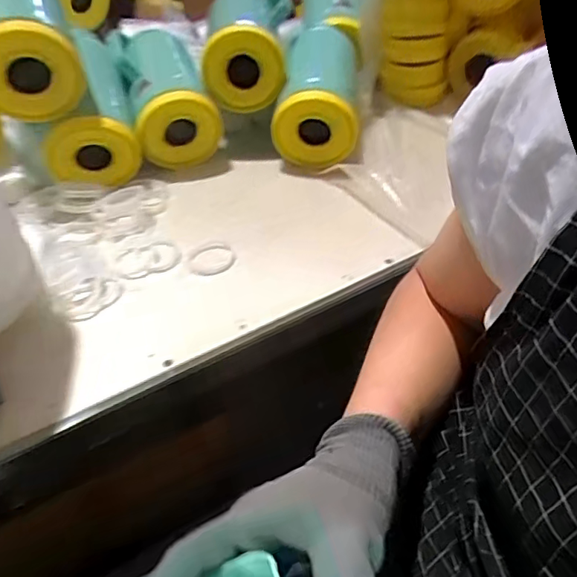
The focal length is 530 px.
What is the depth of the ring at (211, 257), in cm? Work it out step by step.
Edges: (188, 267), (234, 252)
True span ≈ 6.8 cm
Apparent span = √((234 − 188)² + (267 − 252)²) = 48 px
Distance = focal length × true span ÷ apparent span = 530 × 6.8 ÷ 48 = 75.1 cm
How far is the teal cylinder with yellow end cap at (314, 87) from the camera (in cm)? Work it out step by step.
Edges: (315, 26), (314, 167)
True span ≈ 29.4 cm
Apparent span = √((315 − 314)² + (167 − 26)²) = 141 px
Distance = focal length × true span ÷ apparent span = 530 × 29.4 ÷ 141 = 110.5 cm
